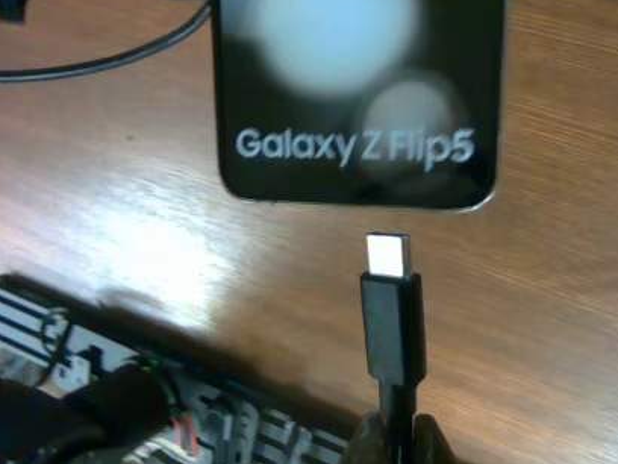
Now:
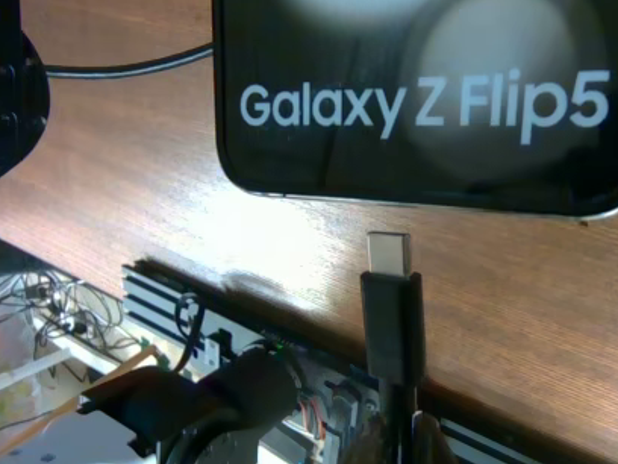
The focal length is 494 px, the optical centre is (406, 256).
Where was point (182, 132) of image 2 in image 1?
[60, 145]
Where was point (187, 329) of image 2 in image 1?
[52, 346]
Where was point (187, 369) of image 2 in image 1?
[48, 386]
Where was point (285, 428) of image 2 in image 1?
[157, 446]
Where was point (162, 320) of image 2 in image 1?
[24, 338]
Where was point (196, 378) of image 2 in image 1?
[59, 395]
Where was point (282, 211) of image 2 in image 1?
[163, 228]
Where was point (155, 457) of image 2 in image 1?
out of view
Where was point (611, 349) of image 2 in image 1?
[462, 358]
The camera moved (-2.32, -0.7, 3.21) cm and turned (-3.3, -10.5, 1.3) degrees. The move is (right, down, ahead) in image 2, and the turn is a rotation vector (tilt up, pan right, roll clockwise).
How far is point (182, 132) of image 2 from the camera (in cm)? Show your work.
Same point in image 1: (60, 145)
Lens distortion: small
With the camera's turn undone = (60, 145) rotated by (3.3, 10.5, -1.3) degrees = (175, 134)
Disparity in x = 175 - 182 = -7 px, too small to triangulate
Depth ≈ 41.9 cm
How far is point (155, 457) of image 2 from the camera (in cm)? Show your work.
Same point in image 1: out of view, so can't triangulate
Depth ≈ 27.0 cm
